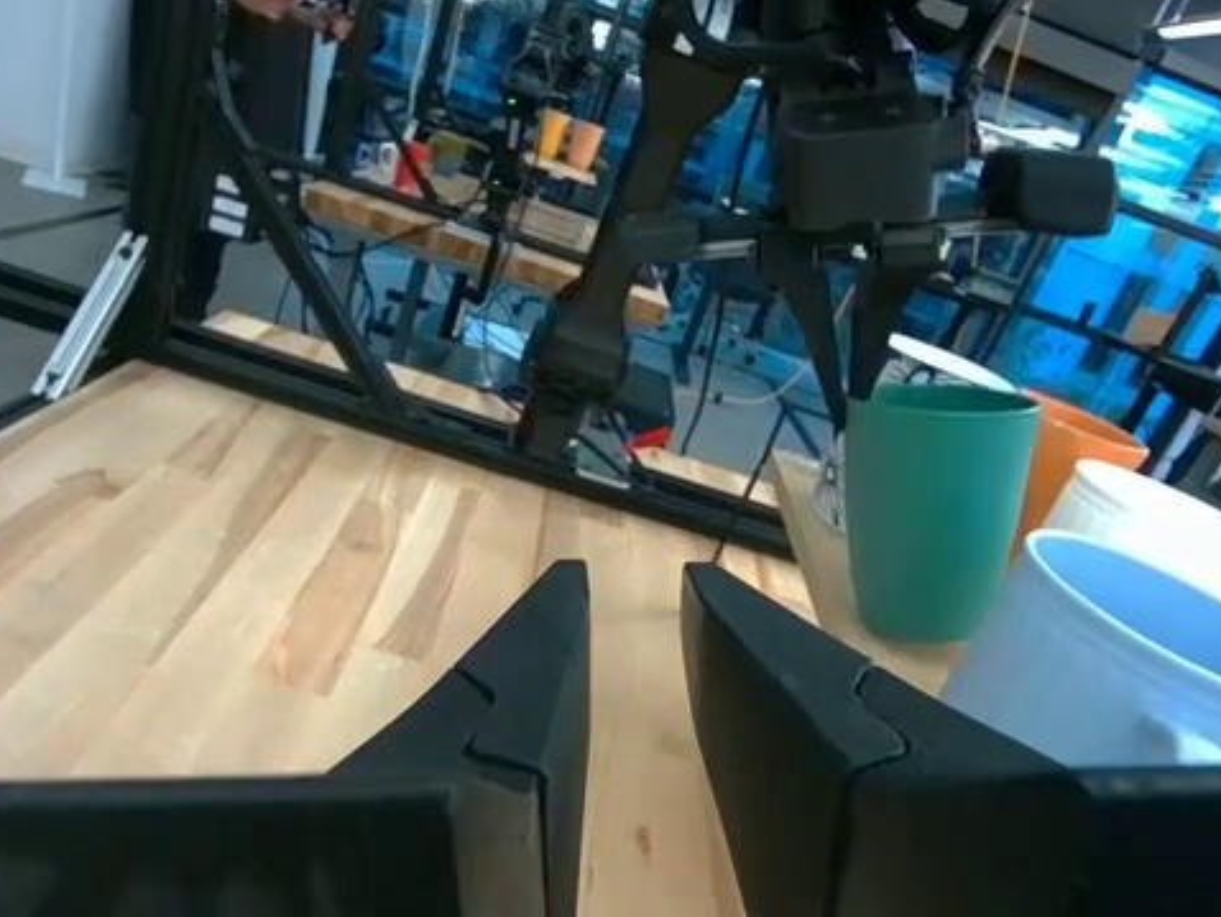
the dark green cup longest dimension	4.4 inches
